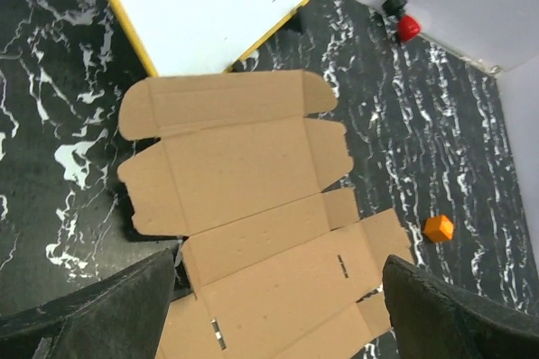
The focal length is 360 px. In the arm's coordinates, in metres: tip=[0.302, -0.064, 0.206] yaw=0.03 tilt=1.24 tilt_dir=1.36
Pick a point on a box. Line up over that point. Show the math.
Box: pixel (282, 259)
Where the gripper would land: (150, 293)
Offset right in the picture ≈ 0.133 m
Offset up in the picture ≈ 0.043 m
Picture right, in the arm's axes = (cos(yaw), sin(yaw)) = (cos(0.03), sin(0.03)) = (1.000, 0.030)
Picture up, in the arm's axes = (-sin(yaw), cos(yaw)) = (-0.030, 1.000)
Move = offset right × picture right + offset up × picture up = 0.133 × (1.000, 0.030) + 0.043 × (-0.030, 1.000) = (0.132, 0.047) m
Goal = tip + move = (0.302, -0.064) + (0.132, 0.047) = (0.434, -0.017) m
Length of the move = √(0.132² + 0.047²) = 0.140 m
Lined up already (within 0.02 m)? 0.140 ≥ 0.02, so no
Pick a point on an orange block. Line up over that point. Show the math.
Orange block: pixel (438, 229)
Where the gripper would land: (150, 293)
Offset right in the picture ≈ 0.391 m
Offset up in the picture ≈ 0.109 m
Picture right, in the arm's axes = (cos(yaw), sin(yaw)) = (cos(0.03), sin(0.03)) = (1.000, 0.030)
Picture up, in the arm's axes = (-sin(yaw), cos(yaw)) = (-0.030, 1.000)
Move = offset right × picture right + offset up × picture up = 0.391 × (1.000, 0.030) + 0.109 × (-0.030, 1.000) = (0.388, 0.121) m
Goal = tip + move = (0.302, -0.064) + (0.388, 0.121) = (0.690, 0.057) m
Length of the move = √(0.388² + 0.121²) = 0.406 m
Lined up already (within 0.02 m)? 0.406 ≥ 0.02, so no
